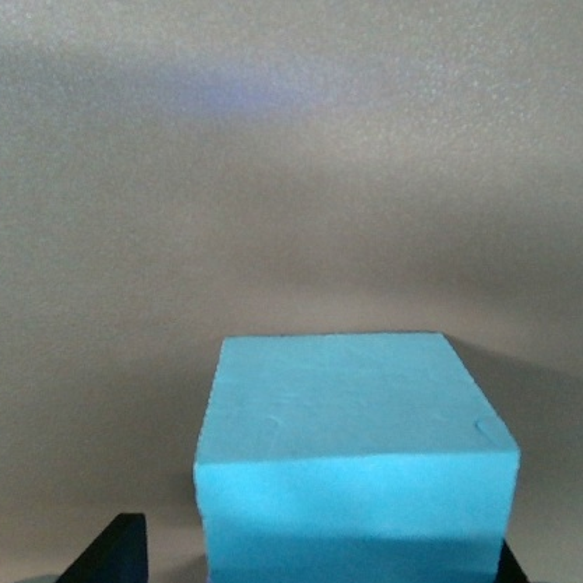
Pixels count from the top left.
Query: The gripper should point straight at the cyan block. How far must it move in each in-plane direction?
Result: right by 1.2cm; up by 3.9cm
